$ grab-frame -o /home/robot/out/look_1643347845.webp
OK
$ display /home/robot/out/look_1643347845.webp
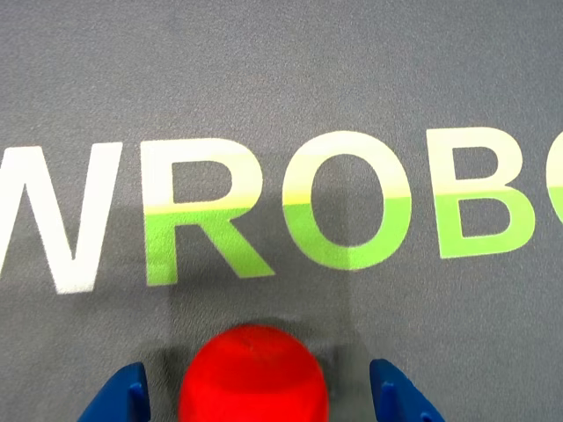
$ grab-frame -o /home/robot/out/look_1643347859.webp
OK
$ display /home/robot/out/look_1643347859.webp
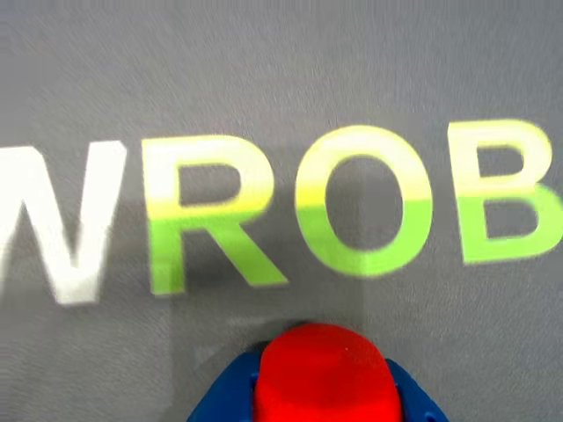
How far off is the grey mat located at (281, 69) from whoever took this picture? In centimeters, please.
That's 11.1 centimeters.
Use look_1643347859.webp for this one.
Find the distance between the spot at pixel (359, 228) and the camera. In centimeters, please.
It's roughly 10.7 centimeters from the lens.
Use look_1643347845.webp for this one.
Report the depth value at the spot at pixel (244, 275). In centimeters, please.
10.9 centimeters or so.
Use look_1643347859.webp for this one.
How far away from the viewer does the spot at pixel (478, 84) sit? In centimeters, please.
I'd estimate 11.7 centimeters.
